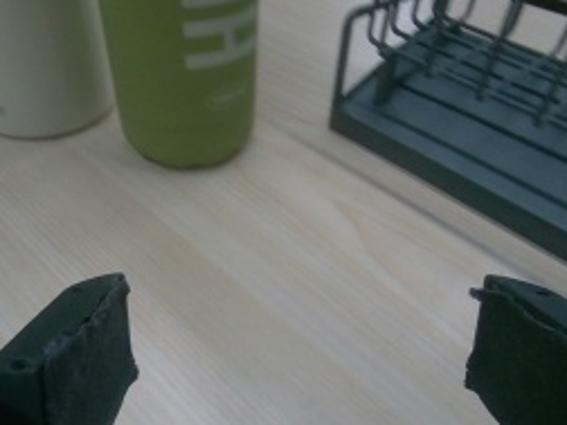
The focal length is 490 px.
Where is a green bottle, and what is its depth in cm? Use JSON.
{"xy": [181, 39], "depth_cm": 19.9}
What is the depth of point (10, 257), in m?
0.21
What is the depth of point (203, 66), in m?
0.21
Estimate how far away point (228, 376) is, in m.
0.17
